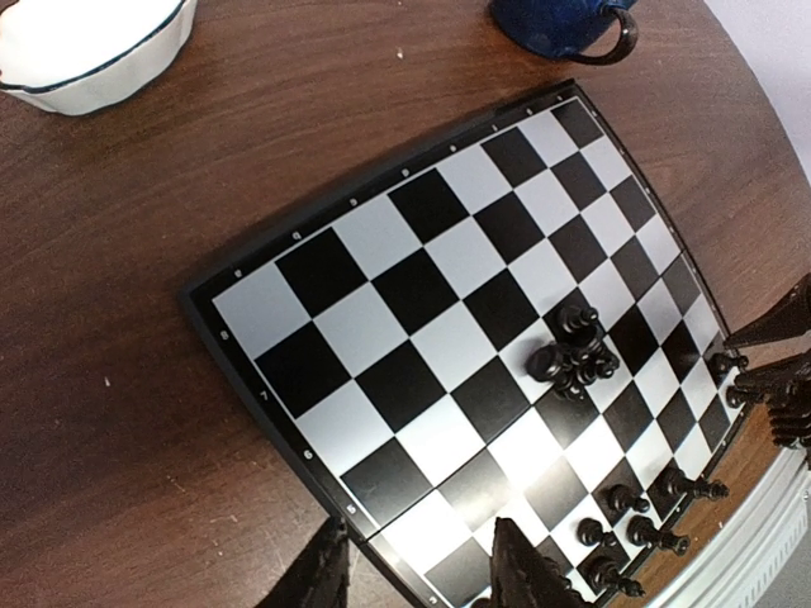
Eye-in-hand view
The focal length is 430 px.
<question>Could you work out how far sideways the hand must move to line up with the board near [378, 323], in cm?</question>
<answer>Left: 2.0 centimetres</answer>
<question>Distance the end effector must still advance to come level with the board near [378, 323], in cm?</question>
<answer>11.0 centimetres</answer>
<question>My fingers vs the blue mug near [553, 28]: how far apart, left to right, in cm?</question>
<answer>Right: 8.9 centimetres</answer>
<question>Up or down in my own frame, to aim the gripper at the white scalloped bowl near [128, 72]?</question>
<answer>Up</answer>
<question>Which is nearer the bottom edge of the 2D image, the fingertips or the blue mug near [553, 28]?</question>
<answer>The fingertips</answer>
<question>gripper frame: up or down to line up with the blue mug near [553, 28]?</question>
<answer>Up</answer>
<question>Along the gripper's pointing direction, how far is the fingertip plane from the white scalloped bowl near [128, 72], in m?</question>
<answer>0.139 metres</answer>
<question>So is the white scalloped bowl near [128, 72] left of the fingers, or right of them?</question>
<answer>Left</answer>
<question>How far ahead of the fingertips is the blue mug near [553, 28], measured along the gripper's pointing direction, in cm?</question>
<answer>23.1 centimetres</answer>
